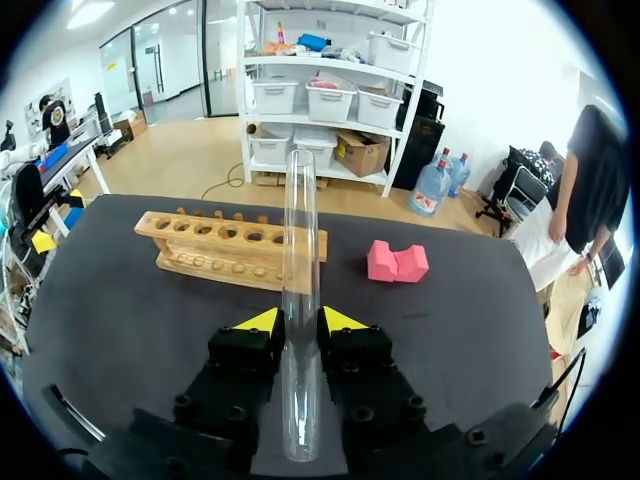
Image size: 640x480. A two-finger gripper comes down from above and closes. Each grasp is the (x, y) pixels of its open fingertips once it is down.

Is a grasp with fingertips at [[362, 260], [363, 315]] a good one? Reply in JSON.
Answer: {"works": false, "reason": "finger_hits_object"}

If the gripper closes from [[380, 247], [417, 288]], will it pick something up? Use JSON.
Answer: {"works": true}

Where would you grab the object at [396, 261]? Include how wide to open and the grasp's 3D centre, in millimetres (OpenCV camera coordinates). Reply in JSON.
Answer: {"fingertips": [[391, 249], [396, 286]], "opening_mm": 65, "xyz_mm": [129, 51, 290]}

